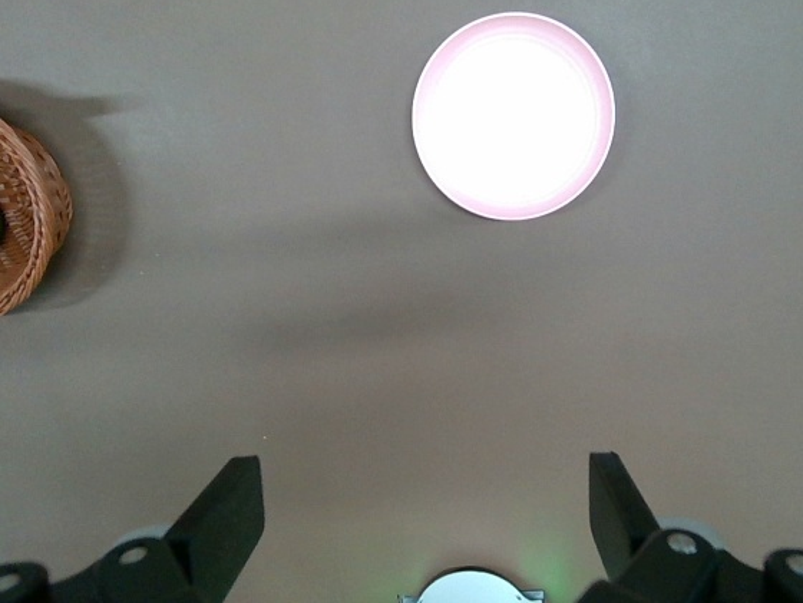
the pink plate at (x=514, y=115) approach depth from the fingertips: 404 mm
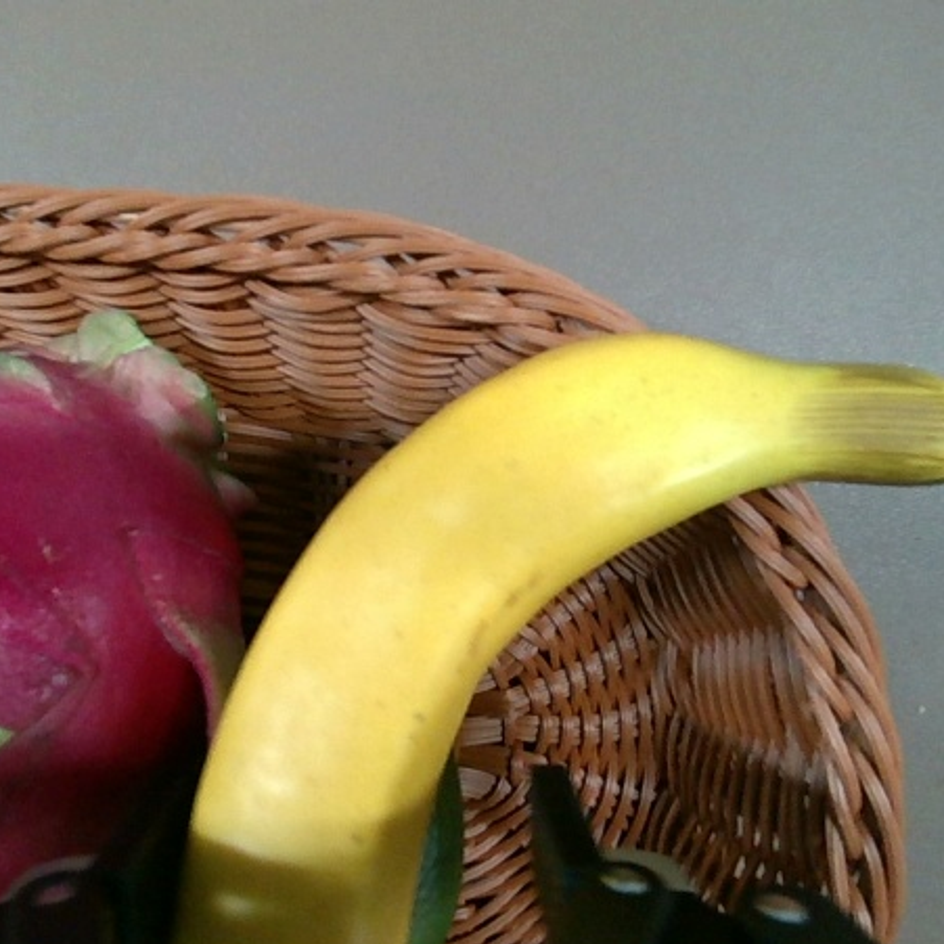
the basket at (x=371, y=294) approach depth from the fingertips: 10 mm
